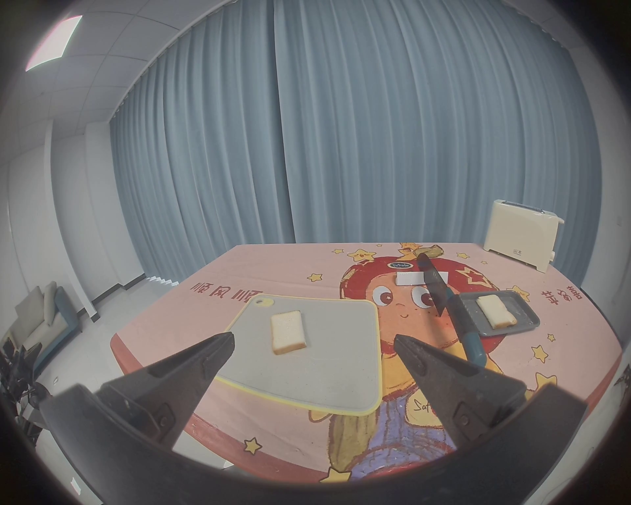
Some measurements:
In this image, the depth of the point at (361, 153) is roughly 86.9 centimetres.
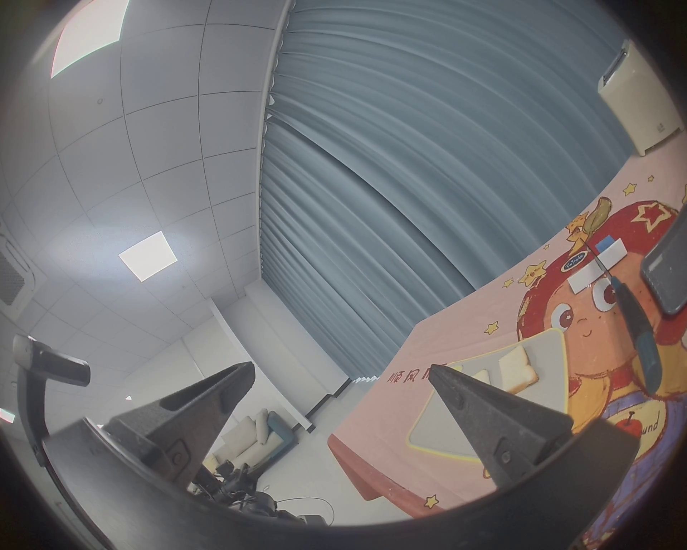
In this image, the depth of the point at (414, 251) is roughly 115.9 centimetres.
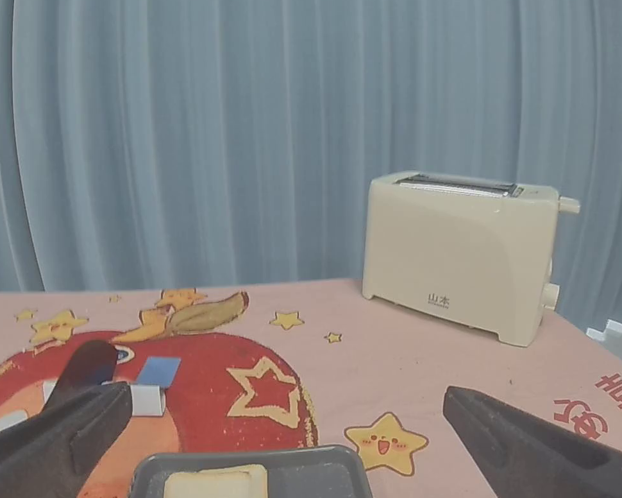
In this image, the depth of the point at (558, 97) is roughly 98.0 centimetres.
